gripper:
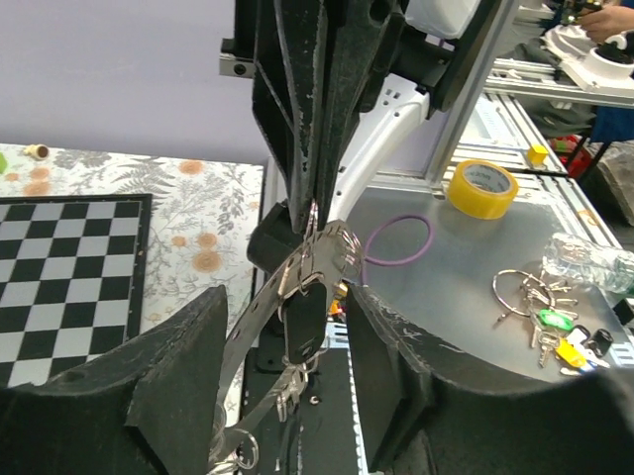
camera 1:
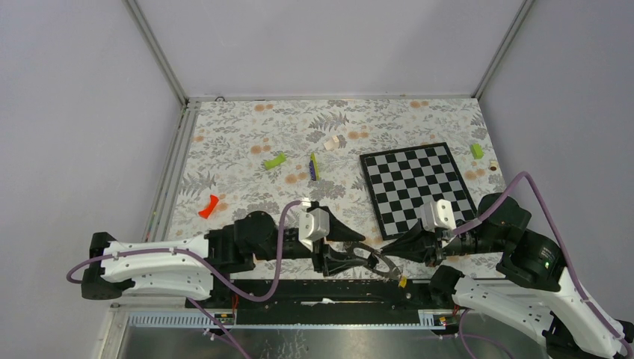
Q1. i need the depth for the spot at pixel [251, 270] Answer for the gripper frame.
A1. roughly 58.2 cm

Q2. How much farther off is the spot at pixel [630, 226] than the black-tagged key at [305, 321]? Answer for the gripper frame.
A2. roughly 202.4 cm

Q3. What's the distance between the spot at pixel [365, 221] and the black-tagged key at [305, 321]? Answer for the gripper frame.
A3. roughly 51.1 cm

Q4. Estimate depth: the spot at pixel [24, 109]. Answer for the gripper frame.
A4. roughly 68.2 cm

